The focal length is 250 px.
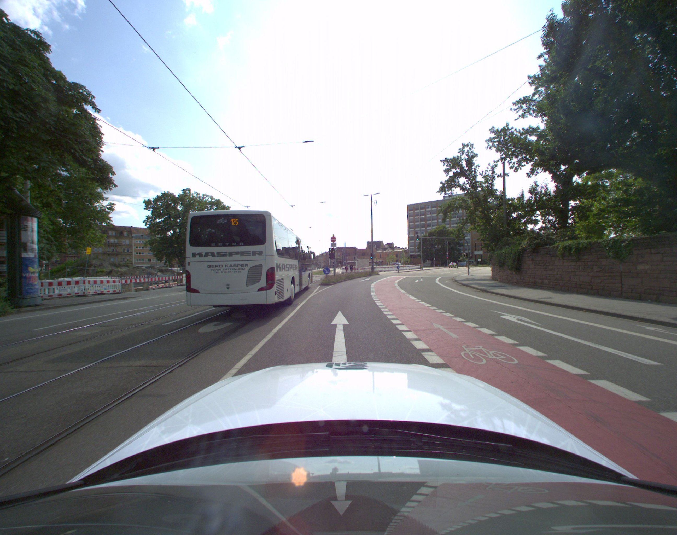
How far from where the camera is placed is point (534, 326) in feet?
20.9

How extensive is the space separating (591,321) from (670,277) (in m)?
5.01

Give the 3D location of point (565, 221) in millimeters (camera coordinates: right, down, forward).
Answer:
(21656, -4290, 24680)

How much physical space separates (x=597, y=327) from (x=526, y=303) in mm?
4417

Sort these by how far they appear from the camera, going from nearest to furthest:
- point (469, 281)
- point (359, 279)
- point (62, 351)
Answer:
point (62, 351) < point (469, 281) < point (359, 279)

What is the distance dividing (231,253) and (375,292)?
9.36 meters

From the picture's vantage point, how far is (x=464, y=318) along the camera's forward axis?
24.0 ft

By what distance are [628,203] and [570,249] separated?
2.74 meters

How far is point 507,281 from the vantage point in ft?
62.9

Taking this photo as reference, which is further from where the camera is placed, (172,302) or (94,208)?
(94,208)

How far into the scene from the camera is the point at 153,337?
565cm

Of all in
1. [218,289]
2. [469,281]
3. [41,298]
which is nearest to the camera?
[218,289]

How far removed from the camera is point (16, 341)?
5657mm

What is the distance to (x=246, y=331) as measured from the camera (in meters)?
6.13

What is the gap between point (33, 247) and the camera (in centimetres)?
1140

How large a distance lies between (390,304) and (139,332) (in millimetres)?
8038

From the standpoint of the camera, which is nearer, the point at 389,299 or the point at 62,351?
the point at 62,351

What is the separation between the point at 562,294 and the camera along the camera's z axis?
39.0 feet

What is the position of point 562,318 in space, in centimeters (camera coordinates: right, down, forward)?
(638, 151, 736)

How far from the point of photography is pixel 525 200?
87.9 feet

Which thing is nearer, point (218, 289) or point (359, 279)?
point (218, 289)

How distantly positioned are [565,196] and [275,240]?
29.6 meters

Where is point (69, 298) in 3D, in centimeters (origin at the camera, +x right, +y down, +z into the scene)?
(-1630, 192, 1508)
